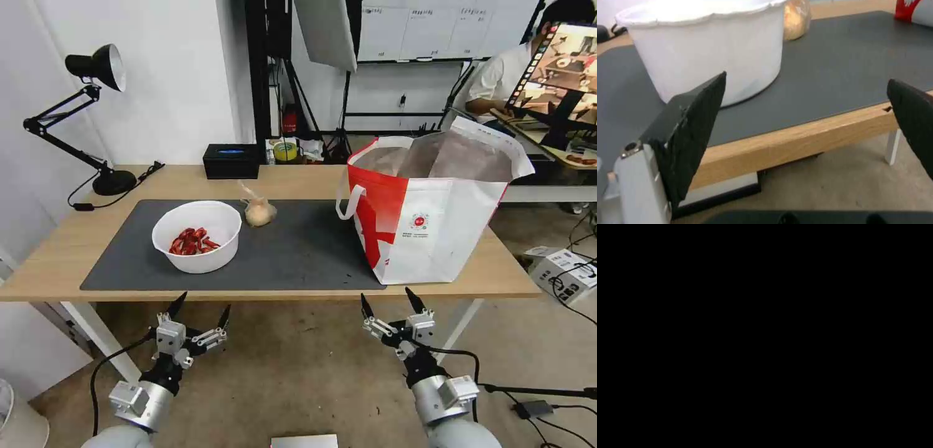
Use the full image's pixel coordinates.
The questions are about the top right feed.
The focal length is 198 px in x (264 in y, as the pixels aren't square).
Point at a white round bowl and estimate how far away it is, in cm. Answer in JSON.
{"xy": [706, 41], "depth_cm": 21.4}
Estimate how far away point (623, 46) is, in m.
0.50
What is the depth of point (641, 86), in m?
0.32
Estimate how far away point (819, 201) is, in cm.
100.5
